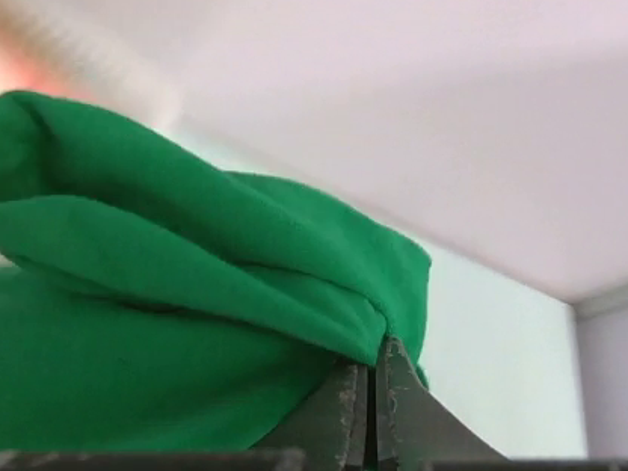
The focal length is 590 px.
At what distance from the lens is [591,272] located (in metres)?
0.864

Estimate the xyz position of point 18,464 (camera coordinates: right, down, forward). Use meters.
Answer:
(-0.017, 0.014, 0.036)

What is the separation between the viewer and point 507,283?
889mm

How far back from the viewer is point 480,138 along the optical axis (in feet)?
2.052

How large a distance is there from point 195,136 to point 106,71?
13.7 centimetres

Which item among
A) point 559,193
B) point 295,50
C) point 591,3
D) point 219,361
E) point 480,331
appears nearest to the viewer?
point 219,361

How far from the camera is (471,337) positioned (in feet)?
2.608

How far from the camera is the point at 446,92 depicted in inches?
22.69

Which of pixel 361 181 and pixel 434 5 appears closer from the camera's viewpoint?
pixel 434 5

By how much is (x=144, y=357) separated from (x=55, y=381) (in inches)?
1.13

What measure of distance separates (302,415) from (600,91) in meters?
0.561

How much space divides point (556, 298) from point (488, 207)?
31.1 centimetres

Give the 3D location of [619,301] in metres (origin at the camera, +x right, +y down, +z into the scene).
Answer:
(0.501, 0.106, 0.912)

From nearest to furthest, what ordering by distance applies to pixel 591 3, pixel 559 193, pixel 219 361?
pixel 219 361 → pixel 591 3 → pixel 559 193

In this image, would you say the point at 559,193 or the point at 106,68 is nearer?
the point at 106,68

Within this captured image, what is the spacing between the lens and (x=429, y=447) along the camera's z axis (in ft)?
0.257

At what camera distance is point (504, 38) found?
1.682 ft

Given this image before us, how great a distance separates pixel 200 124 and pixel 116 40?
127mm

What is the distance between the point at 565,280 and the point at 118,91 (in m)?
0.689

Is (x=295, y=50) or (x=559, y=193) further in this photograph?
(x=559, y=193)

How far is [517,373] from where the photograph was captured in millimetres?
824

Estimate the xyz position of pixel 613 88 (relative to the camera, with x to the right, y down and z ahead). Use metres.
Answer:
(0.287, -0.142, 0.548)

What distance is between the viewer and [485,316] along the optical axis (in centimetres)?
83.0
